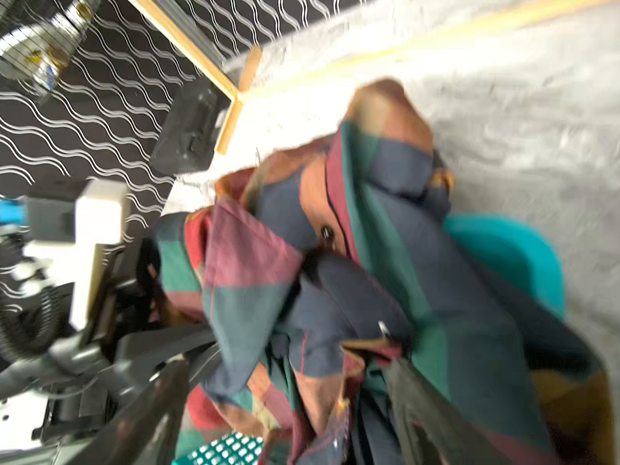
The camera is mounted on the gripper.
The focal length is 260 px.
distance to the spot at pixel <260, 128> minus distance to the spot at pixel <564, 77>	25 centimeters
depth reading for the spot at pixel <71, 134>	53 centimeters
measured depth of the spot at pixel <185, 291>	18 centimeters
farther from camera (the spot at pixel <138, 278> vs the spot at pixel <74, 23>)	The spot at pixel <74, 23>
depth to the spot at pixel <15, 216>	15 centimeters
